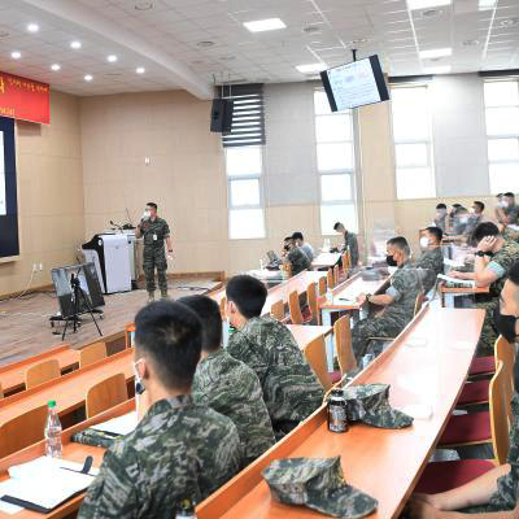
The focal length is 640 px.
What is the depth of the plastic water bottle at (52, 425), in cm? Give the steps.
Opposite edges: (51, 399), (54, 457)
Physical span: about 23.7 cm
Apparent span = sqrt((54 - 51)^2 + (457 - 399)^2) = 58 px
Depth = focal length * physical span / apparent span = 640 * 23.7 / 58 = 261.5 cm
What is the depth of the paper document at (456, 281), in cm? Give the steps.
Opposite edges: (437, 278), (474, 286)
Physical span: about 38.1 cm
Apparent span = sqrt((474 - 437)^2 + (286 - 278)^2) = 38 px
Depth = focal length * physical span / apparent span = 640 * 38.1 / 38 = 641.7 cm
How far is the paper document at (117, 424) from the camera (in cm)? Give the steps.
Opposite edges: (89, 428), (135, 412)
Physical span: about 22.0 cm
Apparent span = sqrt((135 - 89)^2 + (428 - 412)^2) = 49 px
Depth = focal length * physical span / apparent span = 640 * 22.0 / 49 = 287.3 cm
